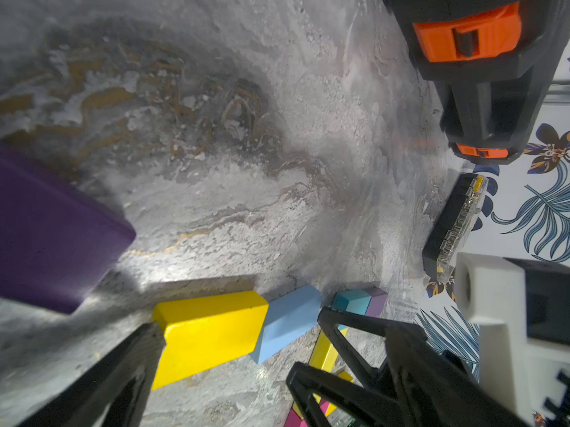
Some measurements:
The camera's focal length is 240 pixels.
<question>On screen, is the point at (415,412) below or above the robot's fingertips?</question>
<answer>below</answer>
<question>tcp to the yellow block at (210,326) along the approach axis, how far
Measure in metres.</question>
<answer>approximately 0.015 metres</answer>
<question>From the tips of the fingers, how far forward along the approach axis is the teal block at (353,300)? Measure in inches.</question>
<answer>approximately 4.1 inches</answer>
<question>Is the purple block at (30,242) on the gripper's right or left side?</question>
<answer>left</answer>
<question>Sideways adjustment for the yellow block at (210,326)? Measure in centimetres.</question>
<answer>left 3.0 centimetres</answer>
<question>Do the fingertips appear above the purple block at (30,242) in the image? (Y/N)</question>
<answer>N</answer>
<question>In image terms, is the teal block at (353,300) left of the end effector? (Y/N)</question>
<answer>N</answer>
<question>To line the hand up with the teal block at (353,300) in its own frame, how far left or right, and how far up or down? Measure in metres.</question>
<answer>right 0.078 metres and down 0.096 metres</answer>
